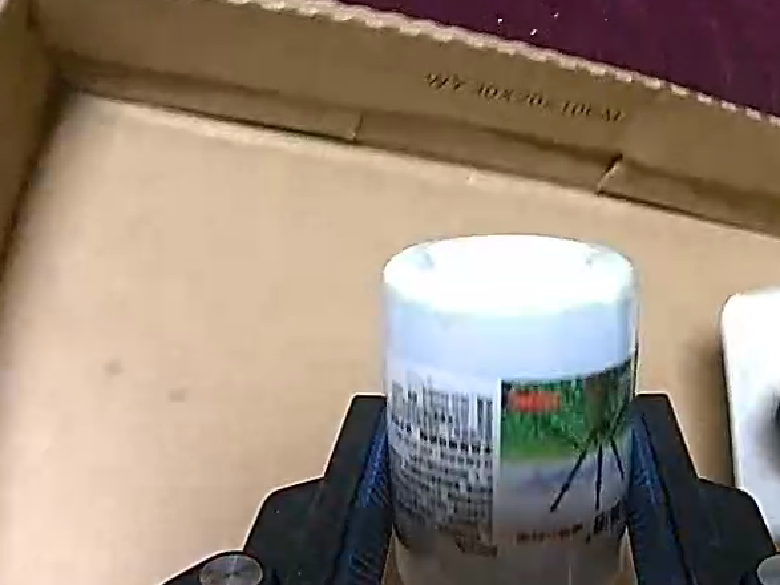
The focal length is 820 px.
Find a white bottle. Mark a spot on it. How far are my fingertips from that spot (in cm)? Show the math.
Where the fingertips would meet: pixel (502, 420), depth: about 13.1 cm
White bottle: pixel (509, 334), depth: about 9.0 cm
Forward = object depth - fingertip depth = 9.0 - 13.1 = -4.1 cm
Right of the fingertips: about 0.1 cm
Down from the fingertips: about -2.1 cm
Distance = sqrt(forward^2 + right^2 + down^2) = sqrt((-4.1)^2 + 0.1^2 + (-2.1)^2) = 4.6 cm
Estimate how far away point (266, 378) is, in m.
0.146
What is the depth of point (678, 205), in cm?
19.6
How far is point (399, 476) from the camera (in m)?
0.100
